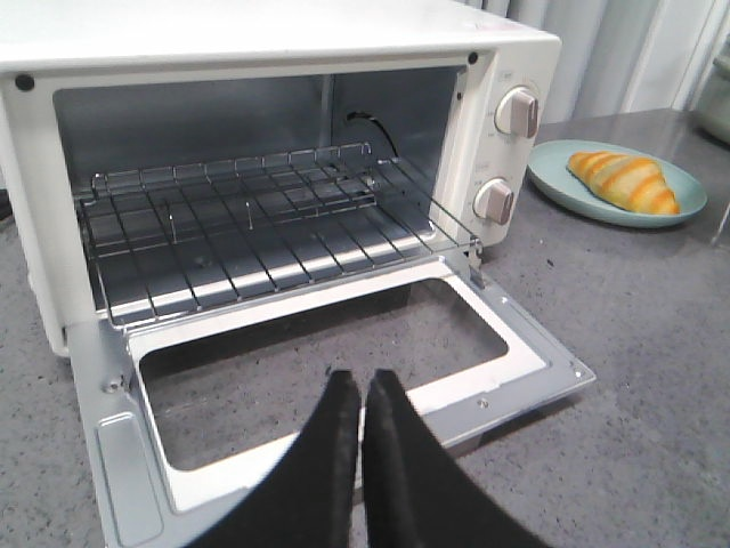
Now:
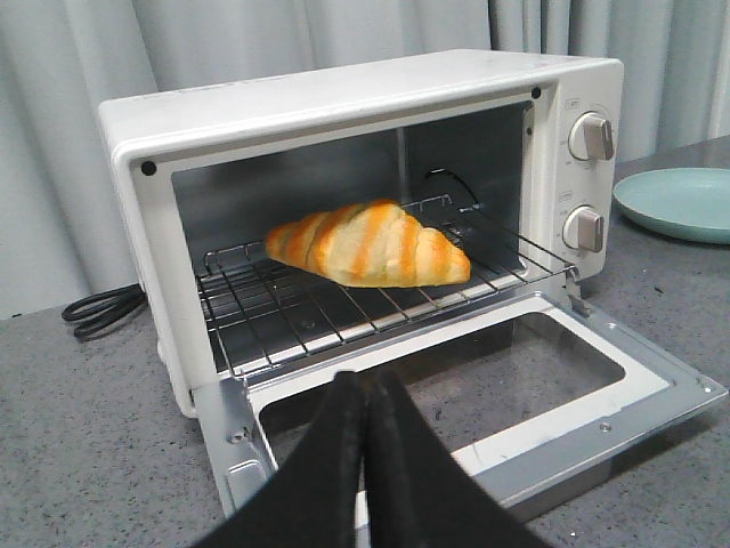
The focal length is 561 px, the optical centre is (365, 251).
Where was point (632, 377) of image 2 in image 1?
[514, 354]
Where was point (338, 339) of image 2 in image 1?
[230, 287]
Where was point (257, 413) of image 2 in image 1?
[137, 361]
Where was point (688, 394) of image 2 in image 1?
[560, 376]
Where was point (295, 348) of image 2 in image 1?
[183, 292]
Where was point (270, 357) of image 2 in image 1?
[154, 300]
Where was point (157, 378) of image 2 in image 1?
[29, 301]
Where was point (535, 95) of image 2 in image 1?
[471, 60]
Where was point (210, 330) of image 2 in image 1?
[89, 259]
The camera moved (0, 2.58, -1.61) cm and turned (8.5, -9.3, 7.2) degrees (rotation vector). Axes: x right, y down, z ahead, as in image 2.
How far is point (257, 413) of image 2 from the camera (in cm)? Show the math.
In image 1: (137, 361)
Lens distortion: small
Corrected for the turn = (137, 361) rotated by (-8.5, 9.3, -7.2) degrees = (250, 465)
Shift in y = 465 - 413 = 52 px
Pixels from centre = 465 - 251 = 214 px
Depth = (focal length * move down - pixels from centre * move ahead) / shift = (561 * 2.58 - 214 * (-1.61)) / 52 = (1447.38 - (-344.54)) / 52 = 1791.92 / 52 = 34.5 cm
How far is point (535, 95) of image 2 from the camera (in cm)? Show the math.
In image 1: (471, 60)
Lens distortion: small
Corrected for the turn = (471, 60) rotated by (-8.5, 9.3, -7.2) degrees = (542, 126)
Shift in y = 126 - 95 = 31 px
Pixels from centre = 126 - 251 = -125 px
Depth = (focal length * move down - pixels from centre * move ahead) / shift = (561 * 2.58 - (-125) * (-1.61)) / 31 = (1447.38 - 201.25) / 31 = 1246.13 / 31 = 40.2 cm
